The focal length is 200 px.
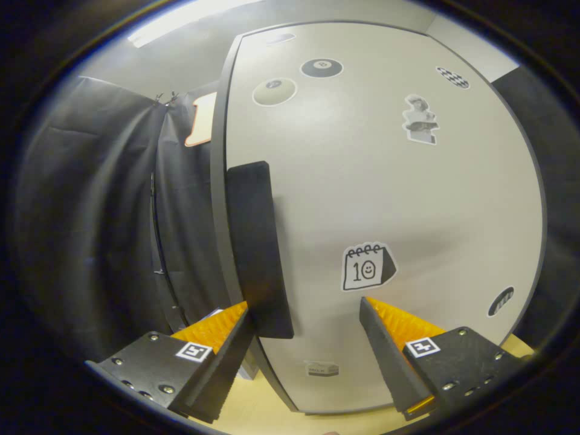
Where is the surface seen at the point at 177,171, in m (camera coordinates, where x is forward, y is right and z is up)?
(0.721, -0.481, 0.226)

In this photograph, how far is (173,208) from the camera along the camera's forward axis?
0.716 meters

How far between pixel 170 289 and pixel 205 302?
0.183m

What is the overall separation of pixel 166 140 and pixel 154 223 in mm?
449

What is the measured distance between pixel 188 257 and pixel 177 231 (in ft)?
0.405

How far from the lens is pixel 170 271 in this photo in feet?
2.318

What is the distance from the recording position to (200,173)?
710 millimetres

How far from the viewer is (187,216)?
71.0 cm

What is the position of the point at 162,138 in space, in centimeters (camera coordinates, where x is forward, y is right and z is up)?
(75.4, -64.5, 45.0)

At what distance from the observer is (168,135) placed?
0.749 metres

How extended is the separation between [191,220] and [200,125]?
470mm

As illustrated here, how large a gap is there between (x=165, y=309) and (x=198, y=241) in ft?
1.389

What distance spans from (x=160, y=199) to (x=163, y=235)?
0.173 metres

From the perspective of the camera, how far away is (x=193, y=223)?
708 millimetres

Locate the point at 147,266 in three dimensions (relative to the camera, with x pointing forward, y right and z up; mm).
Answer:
(668, -628, -227)

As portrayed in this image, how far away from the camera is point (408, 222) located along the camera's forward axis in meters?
0.120

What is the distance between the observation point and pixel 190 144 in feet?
2.363

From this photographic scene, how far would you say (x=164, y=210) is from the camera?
71.6cm
